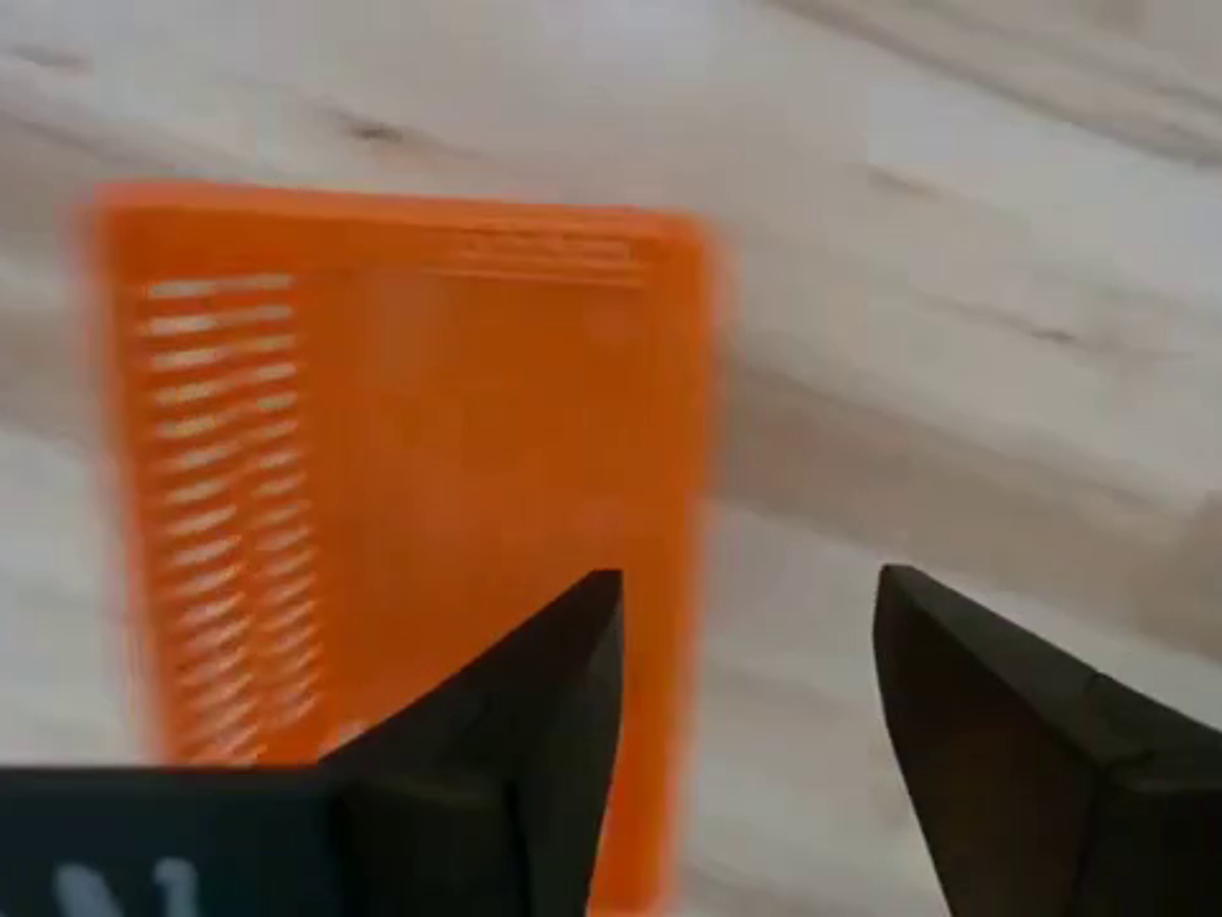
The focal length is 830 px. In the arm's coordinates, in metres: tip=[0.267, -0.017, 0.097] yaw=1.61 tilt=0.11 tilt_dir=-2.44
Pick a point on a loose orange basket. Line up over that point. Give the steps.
Loose orange basket: pixel (400, 436)
Going straight down, the gripper lands at: (738, 427)
Offset right in the image: about -0.085 m
Offset up in the image: about -0.003 m
Image right, in the arm's axes = (cos(yaw), sin(yaw)) = (cos(1.61), sin(1.61)) = (-0.039, 0.999)
Image up, in the arm's axes = (-sin(yaw), cos(yaw)) = (-0.999, -0.039)
Move = offset right * image right + offset up * image up = -0.085 * (-0.039, 0.999) + (-0.003) * (-0.999, -0.039) = (0.006, -0.085) m
Target = tip + move = (0.267, -0.017) + (0.006, -0.085) = (0.273, -0.102) m
Length of the move = sqrt(0.006^2 + (-0.085)^2) = 0.085 m
Already lined up (within 0.02 m)? 0.085 >= 0.02, so no
